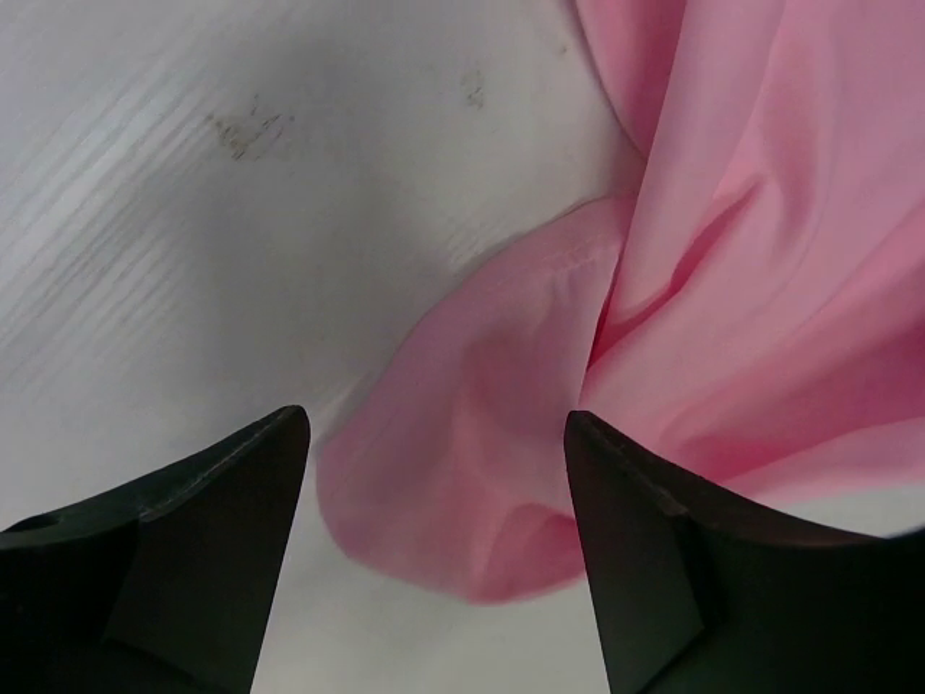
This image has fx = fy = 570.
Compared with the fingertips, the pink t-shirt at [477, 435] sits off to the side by 12 millimetres to the right.
